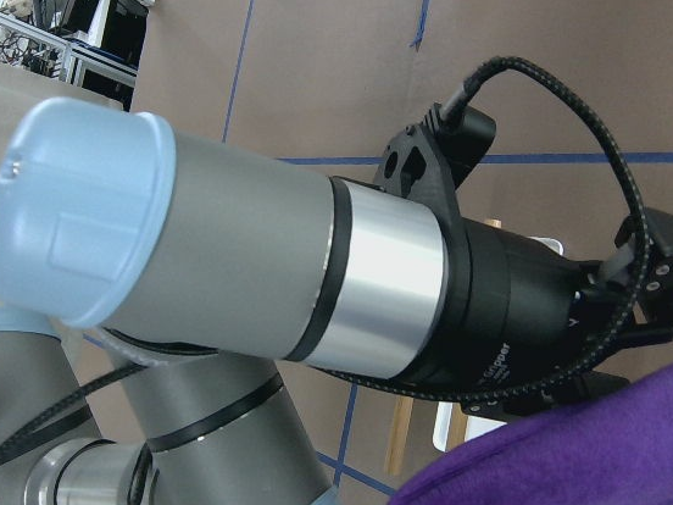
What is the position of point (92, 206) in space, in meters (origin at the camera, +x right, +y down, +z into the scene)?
(-0.084, -0.016, 0.193)

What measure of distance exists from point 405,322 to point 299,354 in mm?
46

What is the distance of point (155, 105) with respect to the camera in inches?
48.32

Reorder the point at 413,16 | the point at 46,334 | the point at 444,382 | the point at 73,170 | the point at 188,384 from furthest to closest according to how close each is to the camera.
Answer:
1. the point at 413,16
2. the point at 46,334
3. the point at 188,384
4. the point at 444,382
5. the point at 73,170

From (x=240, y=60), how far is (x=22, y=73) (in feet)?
3.31

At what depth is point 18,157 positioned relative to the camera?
19.1 cm

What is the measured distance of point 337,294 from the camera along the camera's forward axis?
0.712 feet

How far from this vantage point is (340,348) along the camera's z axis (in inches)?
9.04

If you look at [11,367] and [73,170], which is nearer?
[73,170]

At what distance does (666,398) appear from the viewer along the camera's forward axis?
0.813 feet

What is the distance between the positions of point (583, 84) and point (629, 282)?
16.85 inches

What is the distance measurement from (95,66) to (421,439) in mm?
1701

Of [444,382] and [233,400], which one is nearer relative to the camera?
[444,382]

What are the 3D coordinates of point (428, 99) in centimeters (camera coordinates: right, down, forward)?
(11.8, -19.6, 72.2)

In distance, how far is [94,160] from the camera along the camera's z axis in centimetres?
19.5

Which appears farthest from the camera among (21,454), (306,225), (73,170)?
(21,454)

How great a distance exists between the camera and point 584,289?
0.802 feet

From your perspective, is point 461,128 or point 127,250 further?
point 461,128

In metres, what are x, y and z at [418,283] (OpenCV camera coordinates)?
(0.033, 0.012, 0.223)

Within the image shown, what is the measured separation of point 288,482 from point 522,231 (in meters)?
0.42

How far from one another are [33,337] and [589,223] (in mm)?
502

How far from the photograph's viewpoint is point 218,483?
0.885 ft

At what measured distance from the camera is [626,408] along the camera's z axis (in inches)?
9.83
